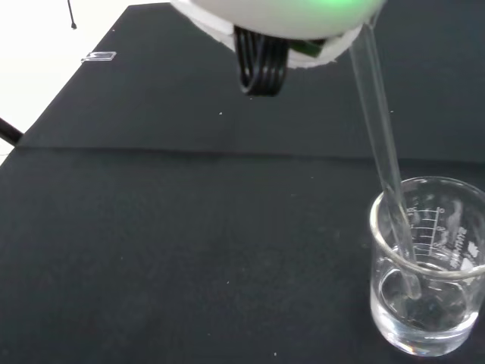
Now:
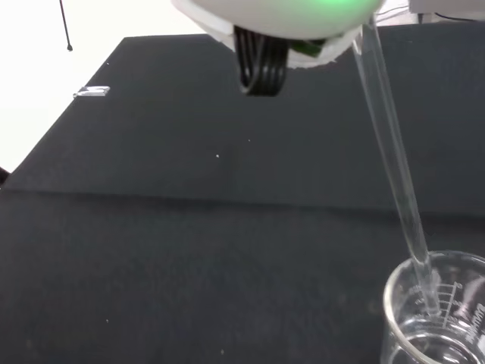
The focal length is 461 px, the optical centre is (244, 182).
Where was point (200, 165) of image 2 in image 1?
[204, 123]
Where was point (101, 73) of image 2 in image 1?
[107, 39]
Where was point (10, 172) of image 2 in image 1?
[24, 132]
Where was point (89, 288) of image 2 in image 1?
[101, 232]
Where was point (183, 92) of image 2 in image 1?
[187, 56]
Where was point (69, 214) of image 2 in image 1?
[80, 169]
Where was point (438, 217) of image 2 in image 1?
[429, 164]
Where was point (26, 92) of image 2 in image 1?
[32, 71]
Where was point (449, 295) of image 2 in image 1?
[433, 221]
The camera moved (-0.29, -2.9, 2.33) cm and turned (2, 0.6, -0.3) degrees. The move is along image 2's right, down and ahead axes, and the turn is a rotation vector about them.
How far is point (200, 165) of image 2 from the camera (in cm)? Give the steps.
Same point in image 1: (204, 123)
Lens distortion: small
With the camera's turn undone = (204, 123) rotated by (-2, -0.6, 0.3) degrees = (200, 139)
Disparity in y = 139 - 165 = -26 px
Pixels from centre = 139 - 182 = -43 px
Depth = (focal length · move down - pixels from centre · move ahead) / disparity = (461 · (-2.9) - (-43) · 2.33) / (-26) = (-1336.9 - (-100.19)) / (-26) = -1236.71 / (-26) = 47.6 cm
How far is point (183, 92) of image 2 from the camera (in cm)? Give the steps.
Same point in image 1: (187, 56)
Lens distortion: small
With the camera's turn undone = (187, 56) rotated by (-2, -0.6, 0.3) degrees = (183, 73)
Disparity in y = 73 - 92 = -19 px
Pixels from centre = 73 - 182 = -109 px
Depth = (focal length · move down - pixels from centre · move ahead) / disparity = (461 · (-2.9) - (-109) · 2.33) / (-19) = (-1336.9 - (-253.97)) / (-19) = -1082.93 / (-19) = 57.0 cm
